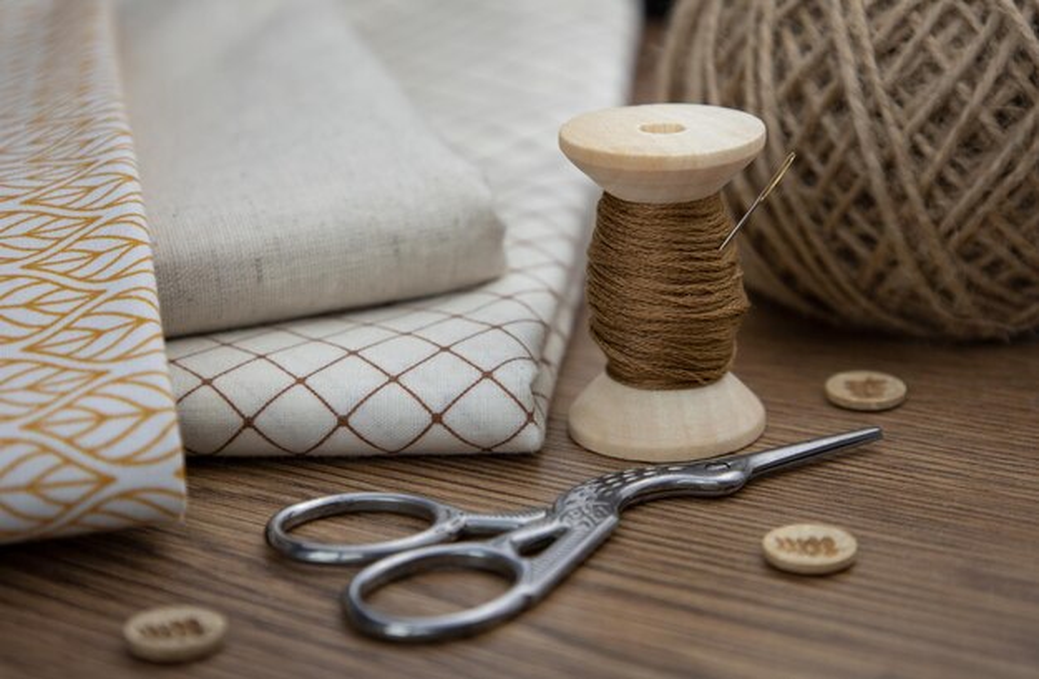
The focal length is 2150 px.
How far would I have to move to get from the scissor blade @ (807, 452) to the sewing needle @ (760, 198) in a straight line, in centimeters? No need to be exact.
Straight line: 5 centimeters.
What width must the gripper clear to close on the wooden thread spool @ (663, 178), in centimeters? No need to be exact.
3 centimeters, roughly.
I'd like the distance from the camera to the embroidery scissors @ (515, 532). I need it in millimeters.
Estimated at 351 millimeters.
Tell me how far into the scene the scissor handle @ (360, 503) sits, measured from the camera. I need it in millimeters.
Around 367 millimeters.
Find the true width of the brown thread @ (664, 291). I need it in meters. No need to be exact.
Close to 0.03 meters.
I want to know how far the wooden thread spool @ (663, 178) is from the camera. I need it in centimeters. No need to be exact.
That's 37 centimeters.
